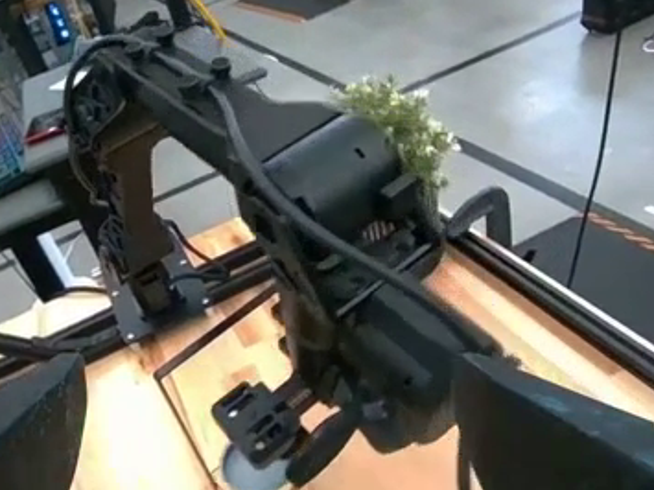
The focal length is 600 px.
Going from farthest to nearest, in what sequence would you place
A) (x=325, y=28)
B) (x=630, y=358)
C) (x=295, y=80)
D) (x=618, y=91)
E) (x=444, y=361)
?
(x=325, y=28) → (x=295, y=80) → (x=618, y=91) → (x=630, y=358) → (x=444, y=361)

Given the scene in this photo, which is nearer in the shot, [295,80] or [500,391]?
[500,391]

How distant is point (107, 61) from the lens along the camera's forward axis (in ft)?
1.368

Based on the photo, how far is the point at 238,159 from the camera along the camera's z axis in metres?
0.314

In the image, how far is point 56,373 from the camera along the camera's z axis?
0.088 m

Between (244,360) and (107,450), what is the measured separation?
18.5cm

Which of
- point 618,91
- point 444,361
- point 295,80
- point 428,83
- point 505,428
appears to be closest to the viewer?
point 505,428

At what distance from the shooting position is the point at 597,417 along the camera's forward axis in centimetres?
8.3

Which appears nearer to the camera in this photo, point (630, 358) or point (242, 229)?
point (630, 358)

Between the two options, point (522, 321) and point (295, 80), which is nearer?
point (522, 321)

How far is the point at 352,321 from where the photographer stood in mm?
325

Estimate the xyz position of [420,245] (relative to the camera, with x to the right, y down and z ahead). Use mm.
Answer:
(50, 1, 349)

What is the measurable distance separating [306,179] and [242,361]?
43.7 centimetres

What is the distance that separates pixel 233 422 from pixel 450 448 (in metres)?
0.209

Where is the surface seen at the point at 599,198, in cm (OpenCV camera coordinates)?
(95.1, -16.4, 232.9)

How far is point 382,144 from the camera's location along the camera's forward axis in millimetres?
323

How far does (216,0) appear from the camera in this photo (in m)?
5.896

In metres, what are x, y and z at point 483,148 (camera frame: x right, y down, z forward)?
(0.667, -0.421, 2.797)

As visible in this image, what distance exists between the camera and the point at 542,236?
7.236 feet

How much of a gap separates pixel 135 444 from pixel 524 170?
225.5 cm

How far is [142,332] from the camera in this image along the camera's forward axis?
2.442 ft

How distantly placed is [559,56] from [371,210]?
342.4 cm

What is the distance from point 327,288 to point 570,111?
2873 mm
